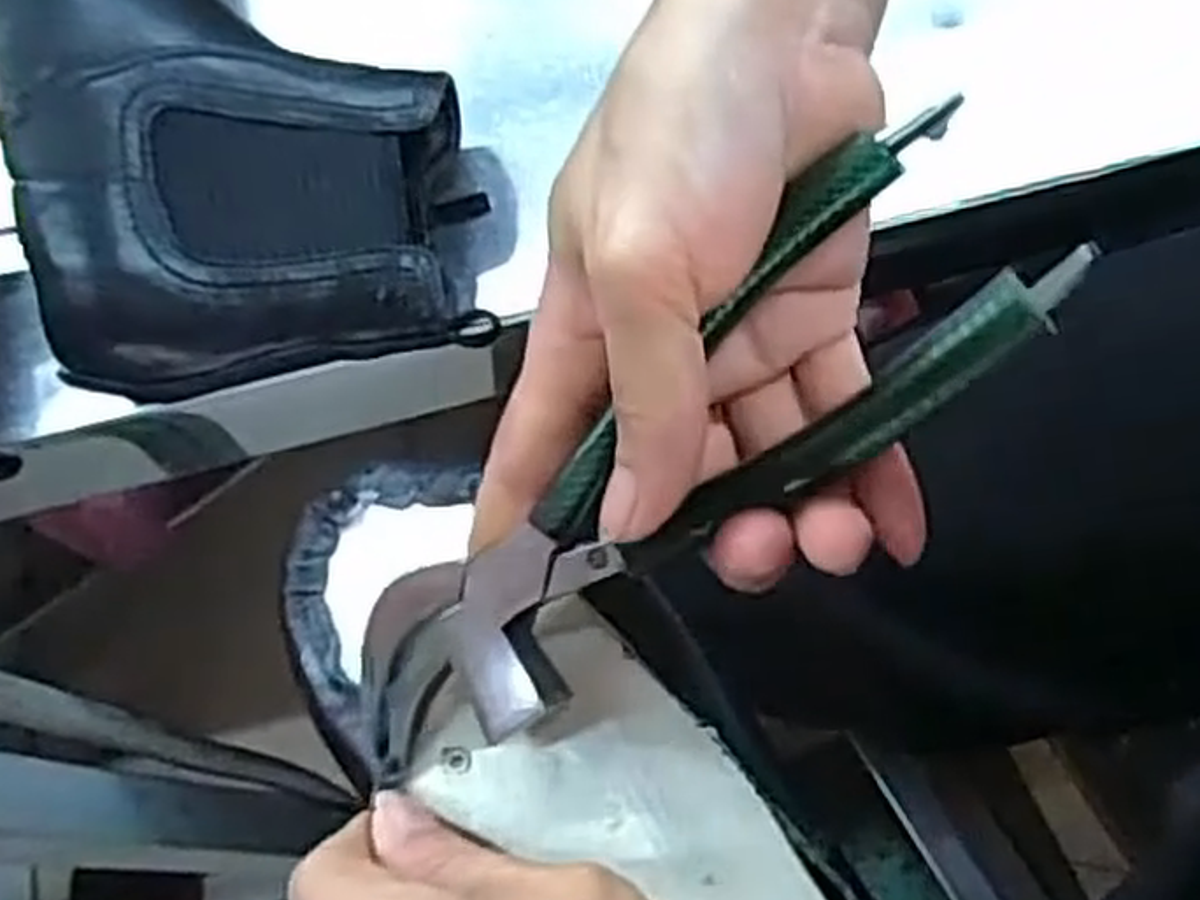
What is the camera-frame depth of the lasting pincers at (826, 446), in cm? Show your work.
Edges: (476, 722), (1089, 249)
Real size across the view ~ 16.8 cm
Apparent size = sqrt((1089 - 476)**2 + (722 - 249)**2) = 774 px
Focal length ~ 1250 px
Depth = focal length * real size / apparent size = 1250 * 16.8 / 774 = 27.1 cm
